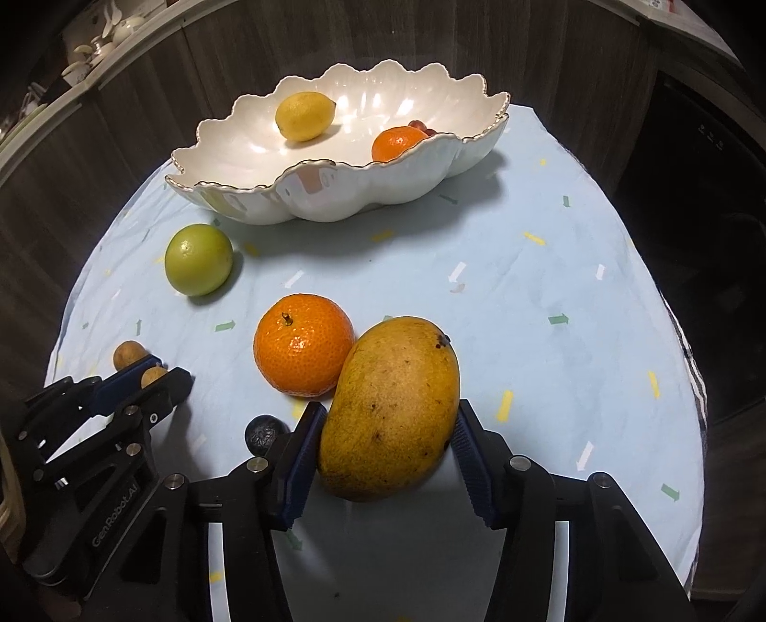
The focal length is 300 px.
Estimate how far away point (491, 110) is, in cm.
17.2
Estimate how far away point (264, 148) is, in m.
0.250
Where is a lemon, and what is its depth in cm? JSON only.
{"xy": [304, 115], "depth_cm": 21.5}
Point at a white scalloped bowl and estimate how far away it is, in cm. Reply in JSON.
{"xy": [243, 171], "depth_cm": 22.8}
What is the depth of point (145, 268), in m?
0.193
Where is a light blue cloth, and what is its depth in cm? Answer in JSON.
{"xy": [604, 379], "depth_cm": 12.1}
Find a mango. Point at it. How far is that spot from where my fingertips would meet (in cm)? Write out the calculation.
Where the fingertips would meet: at (390, 411), depth ~ 12.9 cm
Mango: at (389, 424), depth ~ 9.4 cm
Ahead = object depth - fingertip depth = 9.4 - 12.9 = -3.5 cm
Right of the fingertips ~ 0.0 cm
Down from the fingertips ~ -0.6 cm
Distance = sqrt(ahead**2 + right**2 + down**2) = sqrt((-3.5)**2 + 0.0**2 + (-0.6)**2) = 3.6 cm
